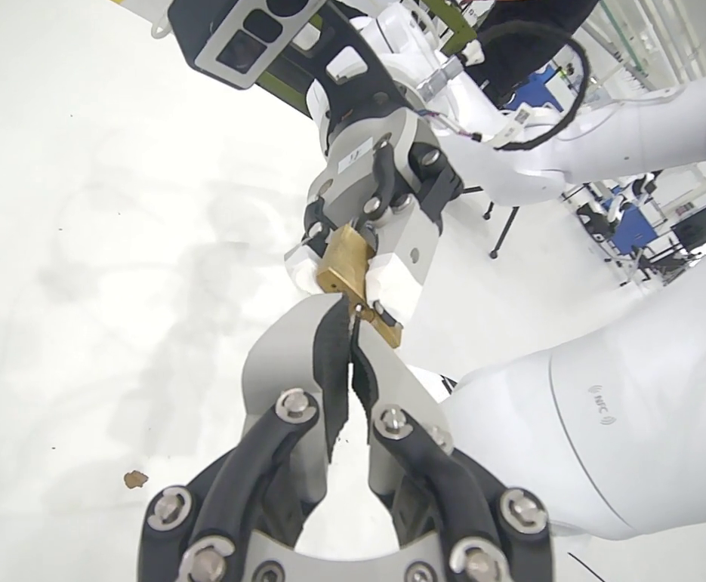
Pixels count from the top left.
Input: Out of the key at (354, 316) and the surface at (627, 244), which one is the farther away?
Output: the surface at (627, 244)
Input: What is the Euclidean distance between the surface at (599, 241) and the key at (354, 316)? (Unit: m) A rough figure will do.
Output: 6.17 m
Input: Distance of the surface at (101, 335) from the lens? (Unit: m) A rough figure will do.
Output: 0.26 m
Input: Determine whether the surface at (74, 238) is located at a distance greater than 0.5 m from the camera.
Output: no
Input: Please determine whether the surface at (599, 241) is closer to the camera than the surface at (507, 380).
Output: no
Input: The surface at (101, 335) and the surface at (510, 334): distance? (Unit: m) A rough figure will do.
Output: 2.37 m
